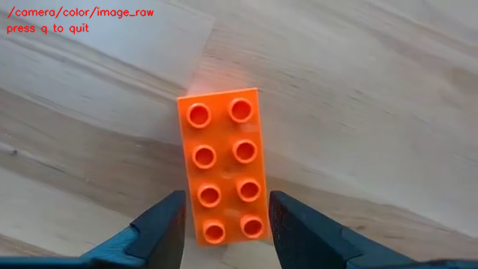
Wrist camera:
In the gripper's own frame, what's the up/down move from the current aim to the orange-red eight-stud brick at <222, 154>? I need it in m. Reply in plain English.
Looking through the wrist camera, the vertical separation between the gripper's forward line and the orange-red eight-stud brick at <222, 154> is 0.020 m up.
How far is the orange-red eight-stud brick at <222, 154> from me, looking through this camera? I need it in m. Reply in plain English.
The orange-red eight-stud brick at <222, 154> sits 0.107 m from the camera.
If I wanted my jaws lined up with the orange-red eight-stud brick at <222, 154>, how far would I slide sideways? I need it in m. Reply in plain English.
To line the gripper up with the orange-red eight-stud brick at <222, 154>, it needs to move 0.004 m to the left.
